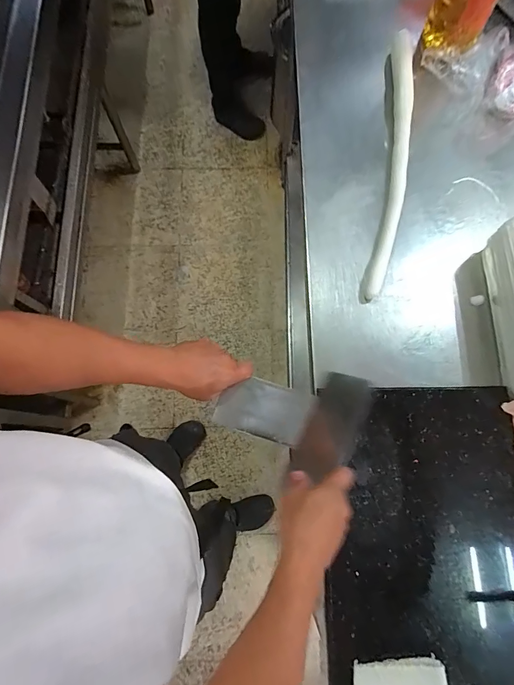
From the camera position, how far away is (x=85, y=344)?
418 millimetres

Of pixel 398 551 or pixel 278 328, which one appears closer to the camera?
pixel 398 551

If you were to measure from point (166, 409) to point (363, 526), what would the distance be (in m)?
1.06

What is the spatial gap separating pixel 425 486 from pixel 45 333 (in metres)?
0.55

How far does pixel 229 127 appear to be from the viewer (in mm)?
1795

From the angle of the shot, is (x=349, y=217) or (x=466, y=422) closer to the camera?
(x=466, y=422)

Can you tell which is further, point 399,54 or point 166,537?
point 399,54

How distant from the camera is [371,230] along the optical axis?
0.67m

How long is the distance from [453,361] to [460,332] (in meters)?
0.06

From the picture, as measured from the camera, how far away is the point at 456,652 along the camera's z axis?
17.54 inches

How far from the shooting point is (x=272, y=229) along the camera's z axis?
158.4 cm

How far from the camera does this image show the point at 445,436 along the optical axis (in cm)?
53.1

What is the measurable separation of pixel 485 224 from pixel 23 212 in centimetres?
92.5

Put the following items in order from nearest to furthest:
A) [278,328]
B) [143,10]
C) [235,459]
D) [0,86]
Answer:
[0,86] < [235,459] < [278,328] < [143,10]

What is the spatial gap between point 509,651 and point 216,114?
214.6 centimetres

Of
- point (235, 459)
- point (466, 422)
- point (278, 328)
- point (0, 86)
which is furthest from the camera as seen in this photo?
point (278, 328)

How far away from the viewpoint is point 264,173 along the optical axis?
1.70 metres

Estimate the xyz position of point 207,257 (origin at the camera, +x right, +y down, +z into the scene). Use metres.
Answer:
(-0.219, -0.377, 1.625)

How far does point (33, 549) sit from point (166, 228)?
158.0 cm

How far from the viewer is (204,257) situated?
162.2 centimetres

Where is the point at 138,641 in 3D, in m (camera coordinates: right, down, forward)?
(-0.088, 0.225, 0.250)

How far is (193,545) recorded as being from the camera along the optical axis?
0.41 m

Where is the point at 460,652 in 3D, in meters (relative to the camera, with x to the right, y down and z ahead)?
(0.282, 0.430, 0.445)
